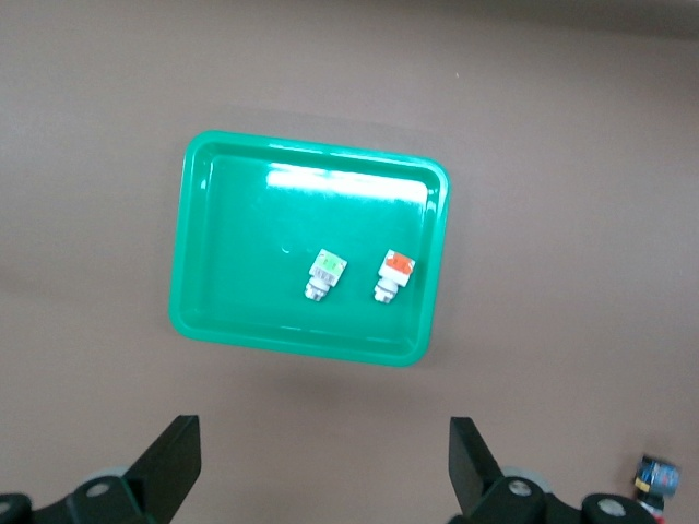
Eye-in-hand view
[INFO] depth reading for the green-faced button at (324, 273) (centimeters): 53
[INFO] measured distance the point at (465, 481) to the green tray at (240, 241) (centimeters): 48
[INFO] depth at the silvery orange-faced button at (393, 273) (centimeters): 53
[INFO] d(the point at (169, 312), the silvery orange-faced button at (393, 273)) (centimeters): 29
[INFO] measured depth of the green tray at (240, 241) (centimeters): 56
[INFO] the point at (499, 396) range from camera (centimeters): 56
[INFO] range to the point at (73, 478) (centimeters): 58
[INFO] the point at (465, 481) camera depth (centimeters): 13
